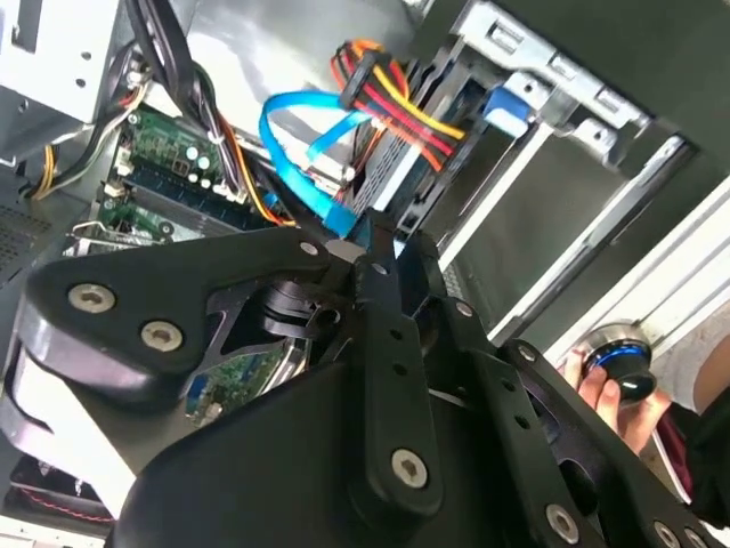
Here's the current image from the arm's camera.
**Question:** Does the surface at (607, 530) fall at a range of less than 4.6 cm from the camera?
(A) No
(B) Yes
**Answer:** A

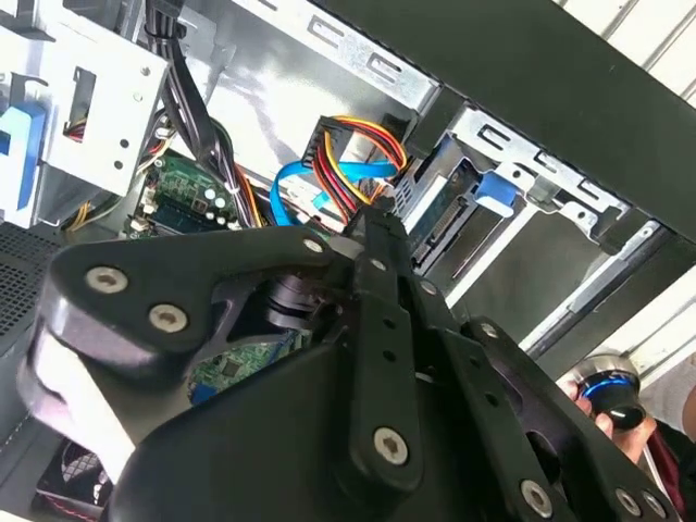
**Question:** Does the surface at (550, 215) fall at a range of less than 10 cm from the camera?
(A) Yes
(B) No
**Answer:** B

